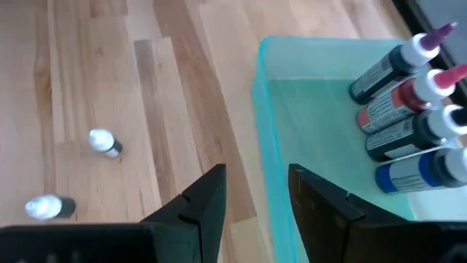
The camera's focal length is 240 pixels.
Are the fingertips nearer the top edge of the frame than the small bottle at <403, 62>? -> no
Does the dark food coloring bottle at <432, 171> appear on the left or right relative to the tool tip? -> right
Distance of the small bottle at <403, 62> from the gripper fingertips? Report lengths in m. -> 0.220 m
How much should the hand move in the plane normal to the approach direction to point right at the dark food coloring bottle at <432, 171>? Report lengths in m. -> 0.164 m right and 0.051 m down
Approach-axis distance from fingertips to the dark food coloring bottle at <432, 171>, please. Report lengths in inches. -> 3.4 in
